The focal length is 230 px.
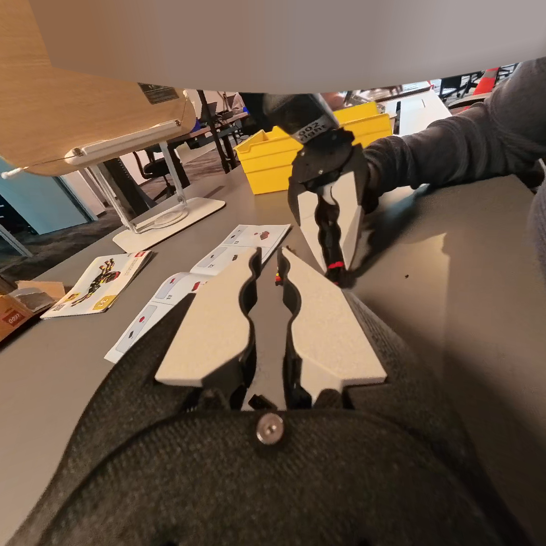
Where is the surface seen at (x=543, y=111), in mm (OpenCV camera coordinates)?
(307, -183, 260)

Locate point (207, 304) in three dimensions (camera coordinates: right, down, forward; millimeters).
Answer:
(-25, 12, 90)

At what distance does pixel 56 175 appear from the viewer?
340mm

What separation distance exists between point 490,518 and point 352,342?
0.138ft

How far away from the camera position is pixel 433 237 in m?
0.26

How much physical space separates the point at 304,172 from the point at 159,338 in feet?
0.82

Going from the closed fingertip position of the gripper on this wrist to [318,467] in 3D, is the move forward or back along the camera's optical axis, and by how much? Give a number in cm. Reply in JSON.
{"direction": "back", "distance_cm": 10.8}

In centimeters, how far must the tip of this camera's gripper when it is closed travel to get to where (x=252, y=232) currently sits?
23.0

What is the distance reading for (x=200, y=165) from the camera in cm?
495.4

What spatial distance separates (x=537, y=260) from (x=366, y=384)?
0.840 ft

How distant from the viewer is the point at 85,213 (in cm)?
352.6

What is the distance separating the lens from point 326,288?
9.9 cm

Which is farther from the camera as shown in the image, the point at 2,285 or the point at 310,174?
the point at 2,285

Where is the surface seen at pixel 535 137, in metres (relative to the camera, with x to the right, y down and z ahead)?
(0.324, -0.167, 0.283)

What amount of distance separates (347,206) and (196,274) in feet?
0.66

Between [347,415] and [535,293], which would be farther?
[535,293]

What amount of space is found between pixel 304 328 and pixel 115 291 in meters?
0.34

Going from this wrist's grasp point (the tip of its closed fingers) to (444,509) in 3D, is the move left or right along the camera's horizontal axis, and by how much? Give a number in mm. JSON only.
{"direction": "right", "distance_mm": 30}

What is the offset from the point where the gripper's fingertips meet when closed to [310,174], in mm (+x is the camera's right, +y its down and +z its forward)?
(43, -98, 111)

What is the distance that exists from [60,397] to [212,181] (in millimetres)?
659

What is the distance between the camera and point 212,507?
0.04m

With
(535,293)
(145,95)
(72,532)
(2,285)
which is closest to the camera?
(72,532)

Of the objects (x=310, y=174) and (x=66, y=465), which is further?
(x=310, y=174)

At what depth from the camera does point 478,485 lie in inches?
1.79

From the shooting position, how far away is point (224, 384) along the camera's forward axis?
67 millimetres

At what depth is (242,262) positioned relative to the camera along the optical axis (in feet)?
0.38

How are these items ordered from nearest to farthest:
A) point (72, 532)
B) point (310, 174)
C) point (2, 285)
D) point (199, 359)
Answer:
point (72, 532) < point (199, 359) < point (310, 174) < point (2, 285)
